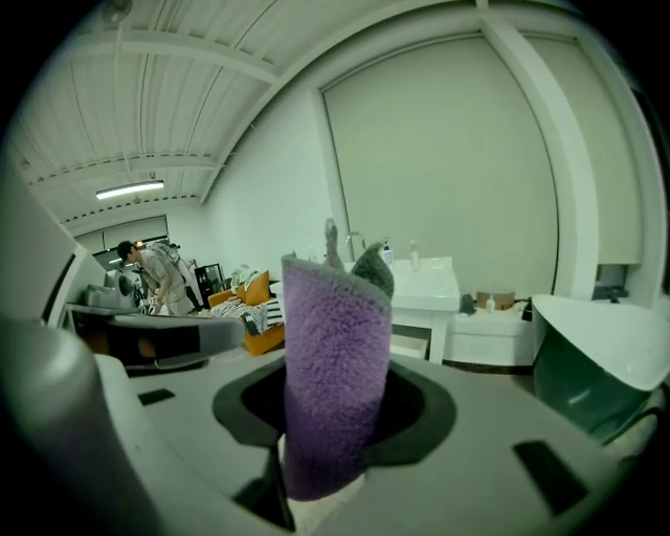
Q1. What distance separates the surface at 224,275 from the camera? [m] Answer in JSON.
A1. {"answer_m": 3.183}

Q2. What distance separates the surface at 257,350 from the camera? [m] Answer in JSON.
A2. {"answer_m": 1.203}

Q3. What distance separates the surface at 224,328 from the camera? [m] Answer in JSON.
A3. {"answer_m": 0.107}

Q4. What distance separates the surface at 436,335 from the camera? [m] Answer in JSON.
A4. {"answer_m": 0.484}

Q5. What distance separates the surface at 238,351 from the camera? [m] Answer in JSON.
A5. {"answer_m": 1.487}

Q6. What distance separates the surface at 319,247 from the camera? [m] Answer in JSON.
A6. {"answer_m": 1.304}

